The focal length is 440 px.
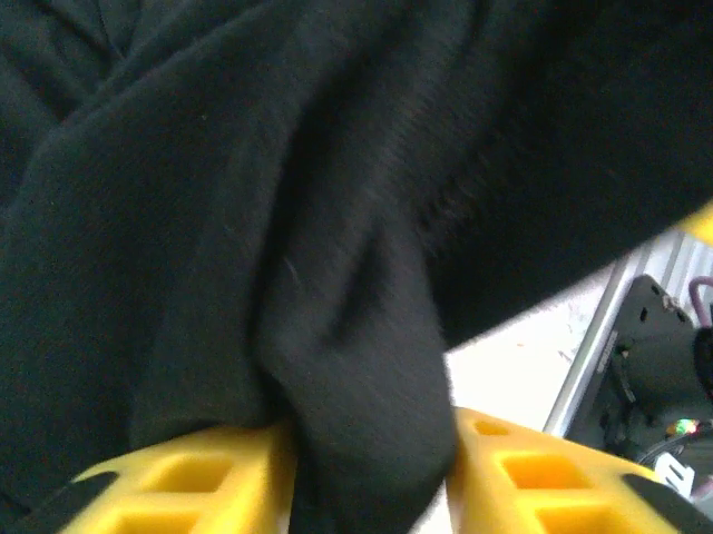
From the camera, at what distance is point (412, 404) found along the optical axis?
0.062m

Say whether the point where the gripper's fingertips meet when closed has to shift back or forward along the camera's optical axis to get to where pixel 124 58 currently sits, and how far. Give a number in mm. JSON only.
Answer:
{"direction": "forward", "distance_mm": 151}

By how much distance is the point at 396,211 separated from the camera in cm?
6.0

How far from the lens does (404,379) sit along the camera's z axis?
0.061 metres

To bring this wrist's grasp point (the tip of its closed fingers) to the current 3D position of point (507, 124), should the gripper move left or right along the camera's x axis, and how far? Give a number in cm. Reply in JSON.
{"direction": "right", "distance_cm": 1.8}

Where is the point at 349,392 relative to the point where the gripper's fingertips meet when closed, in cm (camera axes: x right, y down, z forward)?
(-0.3, -1.8, -3.4)

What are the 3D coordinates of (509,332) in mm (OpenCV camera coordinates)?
(105, 46, 311)

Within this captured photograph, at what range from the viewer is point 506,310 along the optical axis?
0.064 metres

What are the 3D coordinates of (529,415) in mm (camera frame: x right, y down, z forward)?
(114, 100, 294)

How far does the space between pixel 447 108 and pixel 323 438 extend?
4.8 centimetres

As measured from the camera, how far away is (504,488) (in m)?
0.060

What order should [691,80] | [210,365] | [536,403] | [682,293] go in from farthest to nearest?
[682,293] → [536,403] → [210,365] → [691,80]

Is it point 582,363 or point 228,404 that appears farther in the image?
point 582,363

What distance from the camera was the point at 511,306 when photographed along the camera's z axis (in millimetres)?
63

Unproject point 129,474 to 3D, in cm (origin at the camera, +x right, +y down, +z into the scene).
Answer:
(-3.4, 3.1, 6.4)

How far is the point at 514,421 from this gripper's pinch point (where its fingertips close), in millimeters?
228

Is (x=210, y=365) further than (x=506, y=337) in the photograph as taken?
No

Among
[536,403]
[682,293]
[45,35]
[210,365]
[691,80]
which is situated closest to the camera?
[691,80]

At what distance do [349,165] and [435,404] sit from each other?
1.44 inches

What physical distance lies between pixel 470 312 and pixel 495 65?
3.5 centimetres

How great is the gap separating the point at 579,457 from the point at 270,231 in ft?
0.193

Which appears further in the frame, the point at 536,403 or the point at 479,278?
the point at 536,403

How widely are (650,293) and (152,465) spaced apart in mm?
425

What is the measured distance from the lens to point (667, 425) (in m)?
0.327

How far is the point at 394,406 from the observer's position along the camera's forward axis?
6.1 cm

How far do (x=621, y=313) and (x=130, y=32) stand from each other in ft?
1.319

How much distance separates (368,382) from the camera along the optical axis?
6.0 cm
